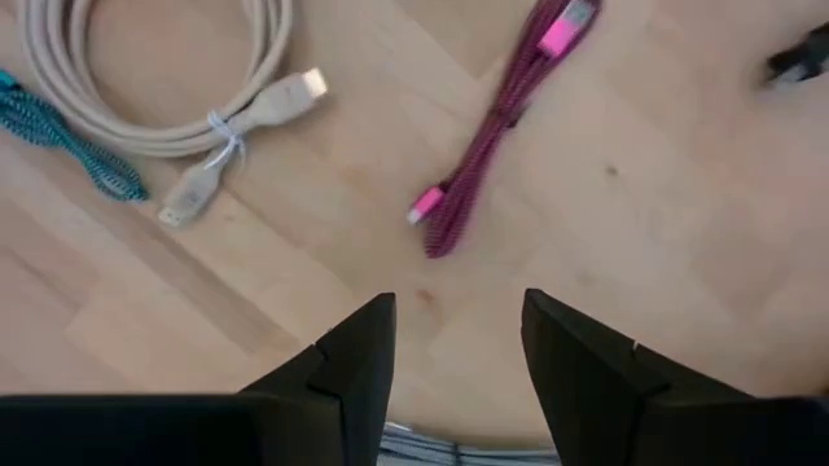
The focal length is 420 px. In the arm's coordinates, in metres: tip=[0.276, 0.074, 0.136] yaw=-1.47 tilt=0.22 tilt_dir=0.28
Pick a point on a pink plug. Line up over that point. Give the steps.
Pink plug: at (430, 198)
Spot straight below the gripper: (444, 237)
Gap right in the picture ≈ -0.008 m
Gap up in the picture ≈ 0.022 m
Picture right, in the arm's axes = (cos(yaw), sin(yaw)) = (cos(-1.47), sin(-1.47)) = (0.101, -0.995)
Picture up, in the arm's axes = (-sin(yaw), cos(yaw)) = (0.995, 0.101)
Move = gap right × picture right + gap up × picture up = -0.008 × (0.101, -0.995) + 0.022 × (0.995, 0.101) = (0.021, 0.010) m
Goal = tip + move = (0.276, 0.074) + (0.021, 0.010) = (0.297, 0.084) m
Distance to move = √(0.021² + 0.010²) = 0.023 m
Lined up before moving (within 0.02 m)? 0.023 ≥ 0.02, so no
